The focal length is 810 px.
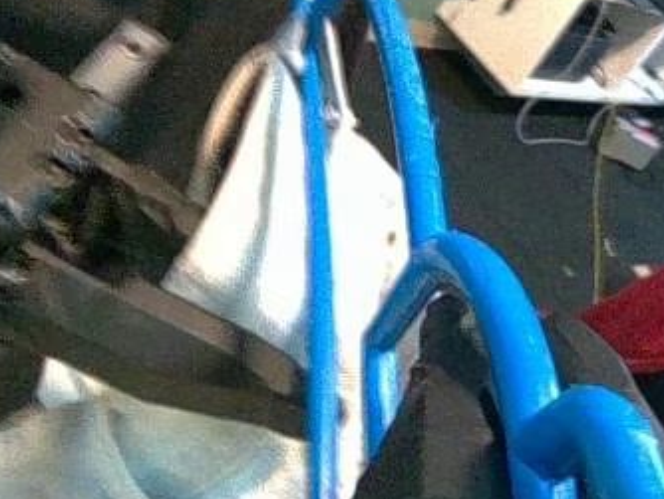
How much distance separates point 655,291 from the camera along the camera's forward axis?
1230 millimetres

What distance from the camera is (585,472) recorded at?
0.060 meters

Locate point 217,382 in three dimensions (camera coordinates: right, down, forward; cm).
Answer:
(-2.3, 2.8, 17.0)

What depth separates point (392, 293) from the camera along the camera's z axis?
11.9 cm

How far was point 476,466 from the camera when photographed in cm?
6.8

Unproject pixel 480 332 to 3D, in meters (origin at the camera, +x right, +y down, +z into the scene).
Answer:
(0.015, 0.008, 0.079)

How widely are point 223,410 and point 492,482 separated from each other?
0.112m

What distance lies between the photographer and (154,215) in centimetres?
18.9

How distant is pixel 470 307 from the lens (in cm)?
8.3

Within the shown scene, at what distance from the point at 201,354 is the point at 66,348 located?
2.7 centimetres

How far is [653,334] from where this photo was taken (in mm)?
1213

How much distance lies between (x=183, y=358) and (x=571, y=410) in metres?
0.118

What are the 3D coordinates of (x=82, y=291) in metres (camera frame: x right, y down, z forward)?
(-0.048, 0.008, 0.164)

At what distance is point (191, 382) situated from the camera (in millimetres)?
170

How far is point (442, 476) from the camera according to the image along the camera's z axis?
66 millimetres
